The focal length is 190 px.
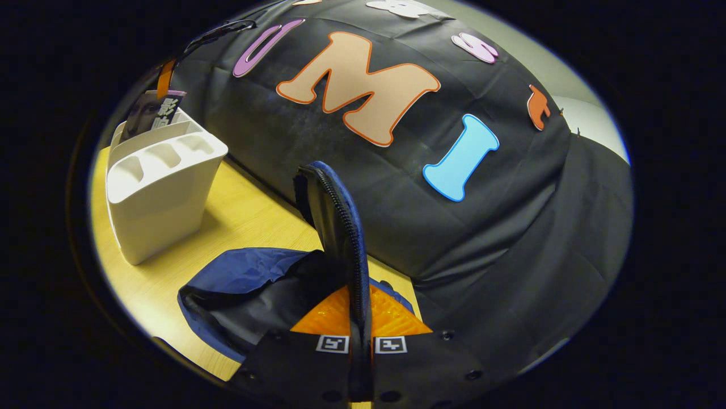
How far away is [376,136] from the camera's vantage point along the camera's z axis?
0.440 metres

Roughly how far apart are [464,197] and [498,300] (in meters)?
0.509

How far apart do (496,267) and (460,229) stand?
1.035ft

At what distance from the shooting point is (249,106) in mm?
390

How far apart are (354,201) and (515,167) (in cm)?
58.6

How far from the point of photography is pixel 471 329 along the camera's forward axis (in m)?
0.492

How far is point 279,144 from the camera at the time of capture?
0.458m

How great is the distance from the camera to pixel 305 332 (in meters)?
0.072

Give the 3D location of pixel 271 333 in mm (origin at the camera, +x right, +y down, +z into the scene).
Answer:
(-44, 69, 60)

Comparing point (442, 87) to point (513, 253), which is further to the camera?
point (513, 253)

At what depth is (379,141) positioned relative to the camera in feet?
1.467

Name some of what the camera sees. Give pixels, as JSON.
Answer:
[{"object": "bag", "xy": [256, 296]}]

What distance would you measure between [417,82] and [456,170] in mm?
307

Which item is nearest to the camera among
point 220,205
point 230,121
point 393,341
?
point 393,341

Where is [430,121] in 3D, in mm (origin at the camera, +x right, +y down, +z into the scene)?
(185, -271, 417)

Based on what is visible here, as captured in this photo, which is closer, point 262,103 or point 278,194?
point 262,103

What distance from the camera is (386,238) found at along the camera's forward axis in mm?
564

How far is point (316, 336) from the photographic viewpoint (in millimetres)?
64
